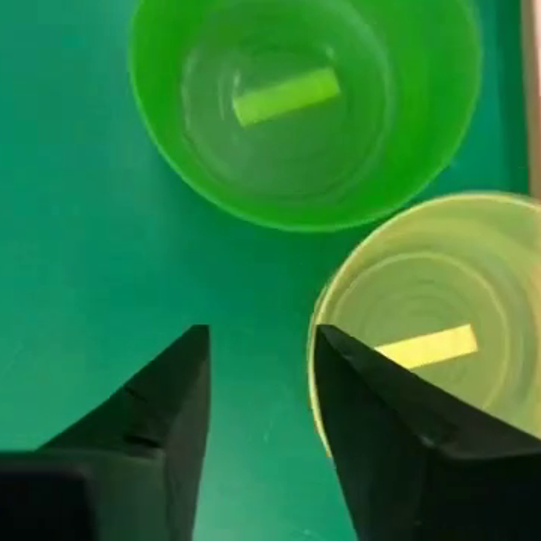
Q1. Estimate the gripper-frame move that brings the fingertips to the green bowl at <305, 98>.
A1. 0.023 m to the right, 0.051 m up, 0.121 m forward

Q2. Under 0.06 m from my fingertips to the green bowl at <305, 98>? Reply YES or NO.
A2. NO

